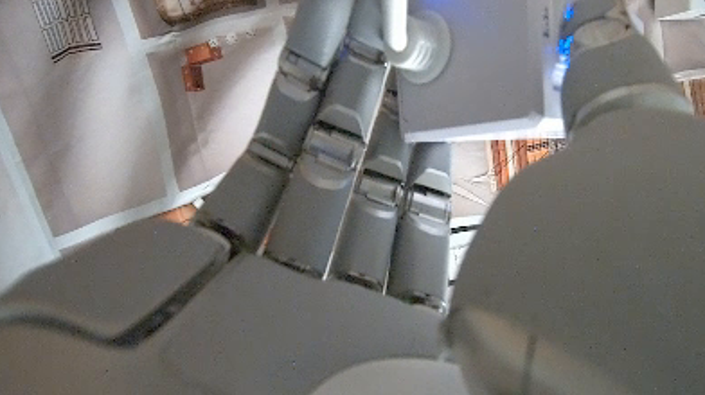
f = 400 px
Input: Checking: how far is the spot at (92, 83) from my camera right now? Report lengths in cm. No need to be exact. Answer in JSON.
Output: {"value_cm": 56}
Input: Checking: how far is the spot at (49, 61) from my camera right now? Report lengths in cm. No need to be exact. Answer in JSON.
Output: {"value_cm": 55}
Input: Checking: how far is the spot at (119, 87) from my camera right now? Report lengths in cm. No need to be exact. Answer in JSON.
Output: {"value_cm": 57}
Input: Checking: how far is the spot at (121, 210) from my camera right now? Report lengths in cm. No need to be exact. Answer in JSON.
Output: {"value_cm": 60}
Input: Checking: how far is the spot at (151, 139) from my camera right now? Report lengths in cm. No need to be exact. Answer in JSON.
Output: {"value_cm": 59}
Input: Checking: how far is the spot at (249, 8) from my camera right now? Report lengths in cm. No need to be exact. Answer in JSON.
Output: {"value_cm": 57}
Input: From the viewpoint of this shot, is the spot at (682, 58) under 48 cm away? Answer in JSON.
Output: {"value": false}
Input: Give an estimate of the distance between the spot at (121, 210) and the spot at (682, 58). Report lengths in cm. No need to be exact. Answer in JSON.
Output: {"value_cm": 104}
